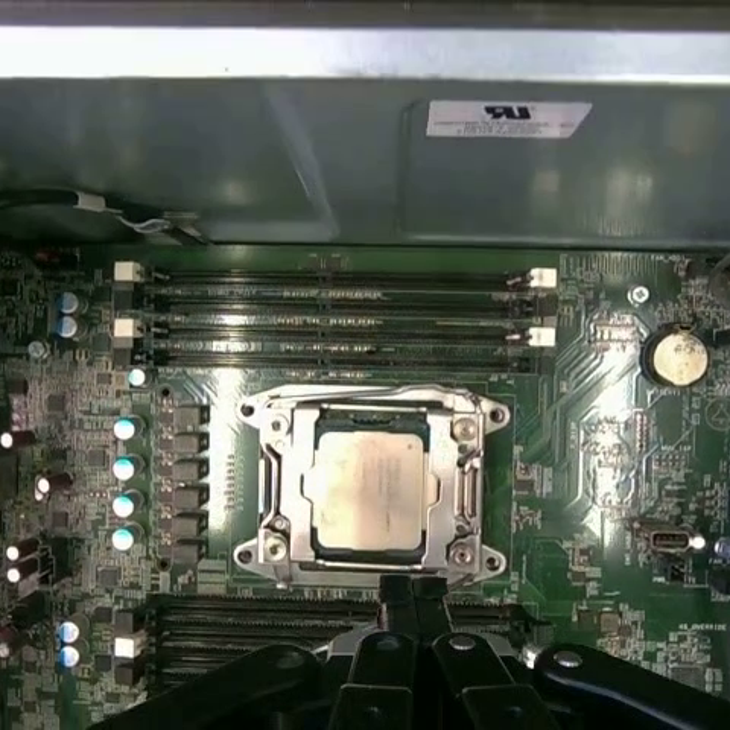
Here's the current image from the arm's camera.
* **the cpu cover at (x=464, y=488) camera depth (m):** 0.22
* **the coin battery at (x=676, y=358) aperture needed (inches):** 1
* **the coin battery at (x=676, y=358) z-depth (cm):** 22
